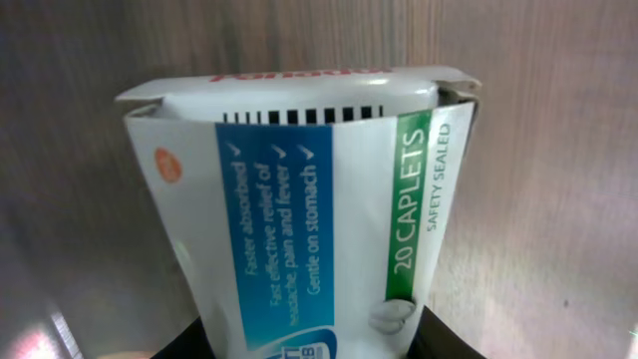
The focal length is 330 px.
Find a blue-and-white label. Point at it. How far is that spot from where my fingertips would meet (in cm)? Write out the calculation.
Where the fingertips would meet: at (317, 294), depth ≈ 9.5 cm
Blue-and-white label: at (275, 158), depth ≈ 4.6 cm
Ahead = object depth − fingertip depth = 4.6 − 9.5 = -4.9 cm
Right of the fingertips ≈ -0.5 cm
Down from the fingertips ≈ -3.7 cm
Straight-line distance = √(ahead² + right² + down²) = √((-4.9)² + (-0.5)² + (-3.7)²) = 6.2 cm
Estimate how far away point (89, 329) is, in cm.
10.3
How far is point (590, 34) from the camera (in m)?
0.105
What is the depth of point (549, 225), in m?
0.127
